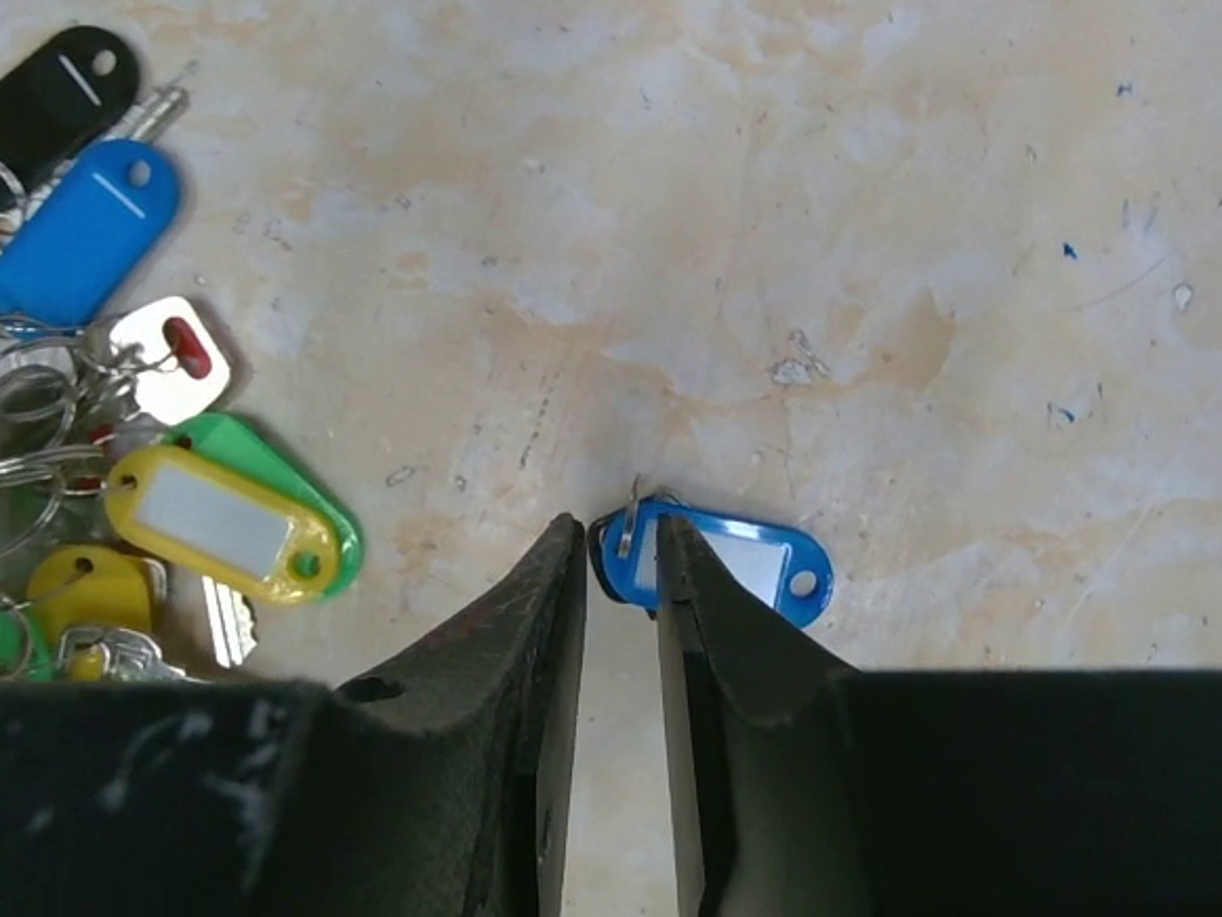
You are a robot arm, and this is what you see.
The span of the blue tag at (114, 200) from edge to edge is two centimetres.
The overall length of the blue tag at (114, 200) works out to four centimetres.
